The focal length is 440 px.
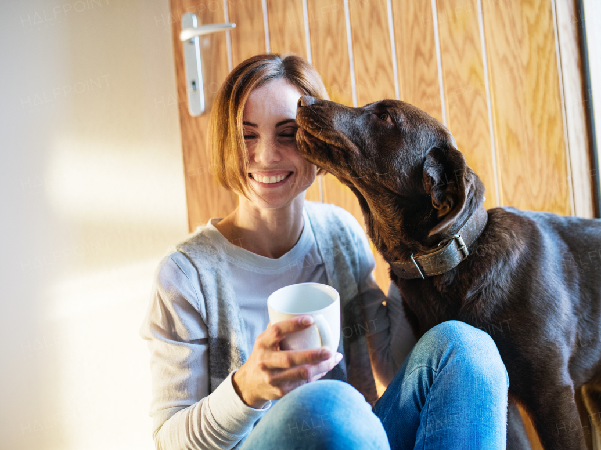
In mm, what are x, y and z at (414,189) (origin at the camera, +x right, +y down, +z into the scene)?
(246, -76, 971)

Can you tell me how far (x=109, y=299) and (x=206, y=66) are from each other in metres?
0.91

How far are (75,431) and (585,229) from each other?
1835mm

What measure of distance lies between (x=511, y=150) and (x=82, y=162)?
1481 millimetres

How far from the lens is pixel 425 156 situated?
969mm

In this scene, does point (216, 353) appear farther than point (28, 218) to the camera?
No

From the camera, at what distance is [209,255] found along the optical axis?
988 mm

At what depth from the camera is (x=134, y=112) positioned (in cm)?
159

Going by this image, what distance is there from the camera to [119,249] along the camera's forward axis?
1.62 m

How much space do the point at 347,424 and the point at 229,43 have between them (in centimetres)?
124

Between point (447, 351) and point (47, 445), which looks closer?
point (447, 351)

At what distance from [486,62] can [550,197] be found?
1.51 ft

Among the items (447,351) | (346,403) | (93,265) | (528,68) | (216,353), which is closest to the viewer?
(346,403)

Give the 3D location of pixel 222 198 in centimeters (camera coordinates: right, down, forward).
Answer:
(-26, -9, 149)

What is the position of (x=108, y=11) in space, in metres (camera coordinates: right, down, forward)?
(-0.70, -0.77, 1.59)

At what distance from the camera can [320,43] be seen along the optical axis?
142 centimetres

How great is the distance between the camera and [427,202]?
96 centimetres

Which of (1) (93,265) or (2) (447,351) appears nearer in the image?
(2) (447,351)

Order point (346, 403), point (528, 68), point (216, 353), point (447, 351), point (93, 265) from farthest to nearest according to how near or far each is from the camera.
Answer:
point (93, 265)
point (528, 68)
point (216, 353)
point (447, 351)
point (346, 403)

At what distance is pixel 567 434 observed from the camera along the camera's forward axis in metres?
0.92

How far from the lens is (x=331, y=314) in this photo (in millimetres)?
649

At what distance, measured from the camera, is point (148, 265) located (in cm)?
162

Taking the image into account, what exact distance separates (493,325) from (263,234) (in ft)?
1.80
